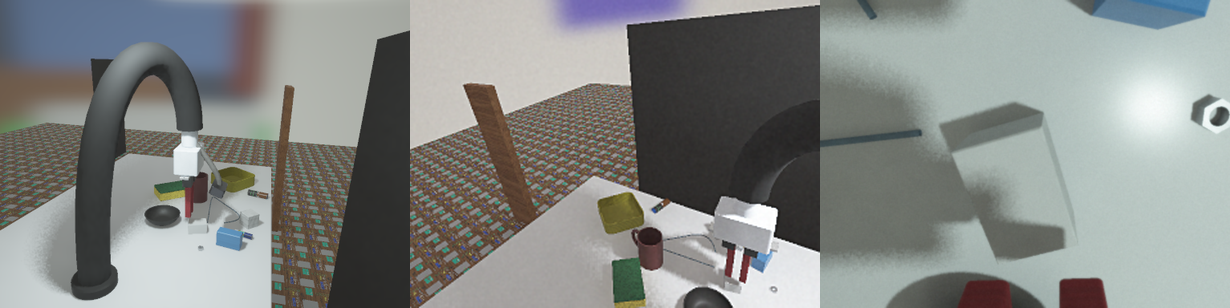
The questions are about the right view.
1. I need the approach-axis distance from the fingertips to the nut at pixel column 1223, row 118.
About 0.051 m
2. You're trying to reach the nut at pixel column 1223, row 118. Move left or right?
Right
